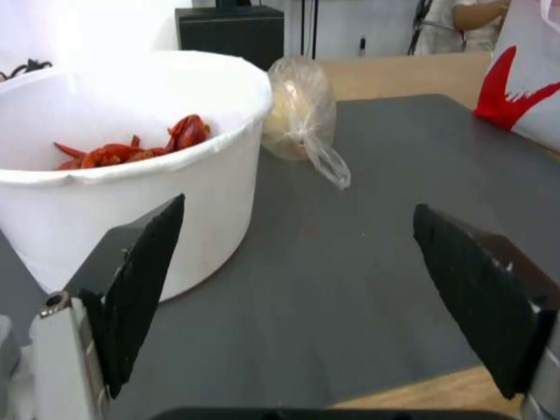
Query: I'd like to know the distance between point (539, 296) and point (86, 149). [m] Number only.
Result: 0.371
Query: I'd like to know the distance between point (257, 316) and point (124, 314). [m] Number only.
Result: 0.132
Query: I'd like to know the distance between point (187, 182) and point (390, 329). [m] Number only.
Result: 0.154
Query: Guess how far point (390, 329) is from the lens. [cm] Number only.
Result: 20.4
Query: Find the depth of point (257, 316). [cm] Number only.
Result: 20.9
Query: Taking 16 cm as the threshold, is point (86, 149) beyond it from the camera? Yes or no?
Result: yes
